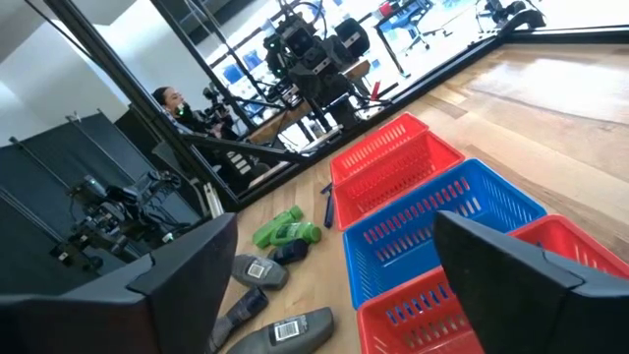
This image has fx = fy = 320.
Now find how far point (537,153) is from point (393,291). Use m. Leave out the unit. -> 0.250
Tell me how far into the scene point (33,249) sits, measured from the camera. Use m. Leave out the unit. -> 2.162
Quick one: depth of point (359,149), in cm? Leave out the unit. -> 54.7
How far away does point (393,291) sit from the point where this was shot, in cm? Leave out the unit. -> 22.5
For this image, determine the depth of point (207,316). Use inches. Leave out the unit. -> 3.3
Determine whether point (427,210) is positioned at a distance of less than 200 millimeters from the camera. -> nope
